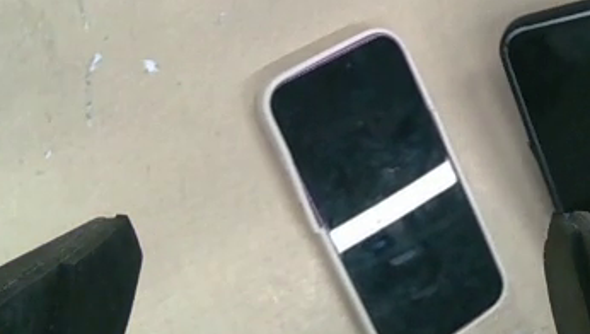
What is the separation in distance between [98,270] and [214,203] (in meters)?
0.19

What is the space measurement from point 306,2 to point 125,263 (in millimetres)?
211

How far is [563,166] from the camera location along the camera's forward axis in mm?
342

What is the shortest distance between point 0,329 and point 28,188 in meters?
0.21

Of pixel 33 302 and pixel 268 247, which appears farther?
pixel 268 247

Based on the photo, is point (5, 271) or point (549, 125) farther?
point (549, 125)

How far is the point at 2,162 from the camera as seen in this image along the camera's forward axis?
0.987ft

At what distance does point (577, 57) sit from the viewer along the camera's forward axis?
315mm

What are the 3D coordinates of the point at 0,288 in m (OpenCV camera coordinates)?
(-0.040, 0.016, 0.107)

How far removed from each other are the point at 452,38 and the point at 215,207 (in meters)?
0.14

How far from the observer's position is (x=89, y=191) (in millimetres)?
311

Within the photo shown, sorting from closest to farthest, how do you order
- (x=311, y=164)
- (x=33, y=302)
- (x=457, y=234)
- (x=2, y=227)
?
1. (x=33, y=302)
2. (x=2, y=227)
3. (x=311, y=164)
4. (x=457, y=234)

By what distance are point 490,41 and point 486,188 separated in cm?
7.5

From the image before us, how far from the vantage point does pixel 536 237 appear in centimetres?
37.8

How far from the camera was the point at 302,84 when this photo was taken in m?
0.32

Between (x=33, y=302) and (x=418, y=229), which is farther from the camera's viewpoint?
(x=418, y=229)

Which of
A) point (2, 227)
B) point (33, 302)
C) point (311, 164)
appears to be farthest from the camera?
point (311, 164)

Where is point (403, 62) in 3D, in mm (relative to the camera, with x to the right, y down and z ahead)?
(51, -49, 334)

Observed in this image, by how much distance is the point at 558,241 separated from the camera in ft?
0.47

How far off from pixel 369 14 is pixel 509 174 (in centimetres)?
11.1

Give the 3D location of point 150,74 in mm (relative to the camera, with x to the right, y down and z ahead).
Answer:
(-59, -40, 315)

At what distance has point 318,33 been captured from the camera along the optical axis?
0.34 metres

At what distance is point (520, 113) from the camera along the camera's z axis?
13.66 inches
